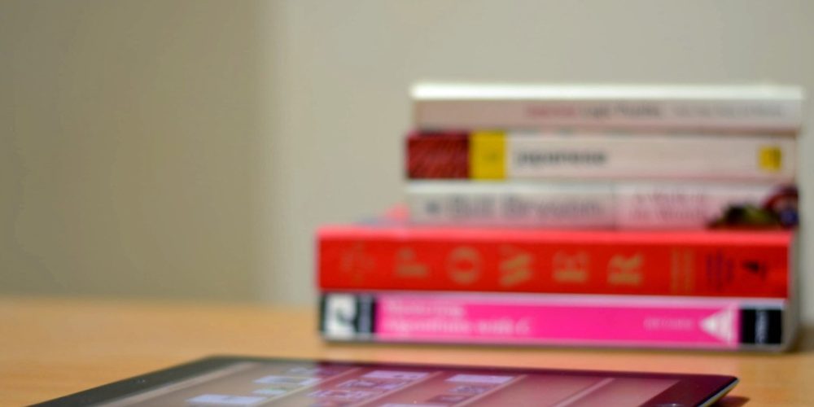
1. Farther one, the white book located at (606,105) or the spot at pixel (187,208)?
The spot at pixel (187,208) is the farther one.
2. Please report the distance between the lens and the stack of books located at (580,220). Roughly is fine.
Estimated at 88 centimeters.
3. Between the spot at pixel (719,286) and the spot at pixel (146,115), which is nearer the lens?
the spot at pixel (719,286)
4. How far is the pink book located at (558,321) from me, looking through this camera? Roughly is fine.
Close to 85 centimeters.
